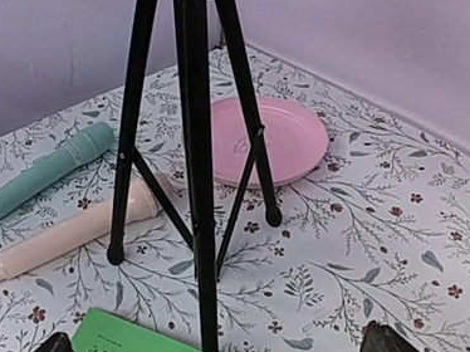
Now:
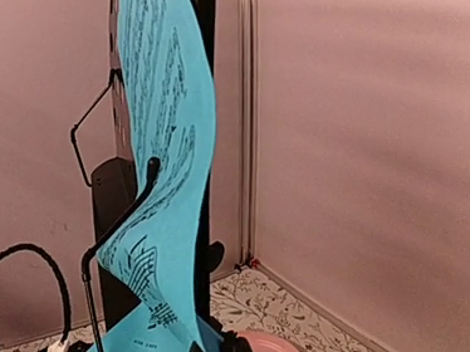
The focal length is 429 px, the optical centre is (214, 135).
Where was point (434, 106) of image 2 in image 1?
out of view
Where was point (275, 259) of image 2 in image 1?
[266, 30]
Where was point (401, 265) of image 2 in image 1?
[428, 0]
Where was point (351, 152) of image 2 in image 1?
out of view
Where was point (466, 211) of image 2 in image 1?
out of view
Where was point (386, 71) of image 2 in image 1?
out of view
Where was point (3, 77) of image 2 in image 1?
out of view
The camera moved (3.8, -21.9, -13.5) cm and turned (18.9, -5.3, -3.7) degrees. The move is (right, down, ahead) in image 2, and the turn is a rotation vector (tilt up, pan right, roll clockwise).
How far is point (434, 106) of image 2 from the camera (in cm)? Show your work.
In image 1: out of view, so can't triangulate
Depth by eye: about 58.5 cm
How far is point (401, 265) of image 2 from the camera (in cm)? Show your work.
In image 1: (428, 0)
Lens distortion: too large to triangulate
Depth by eye: about 67.6 cm
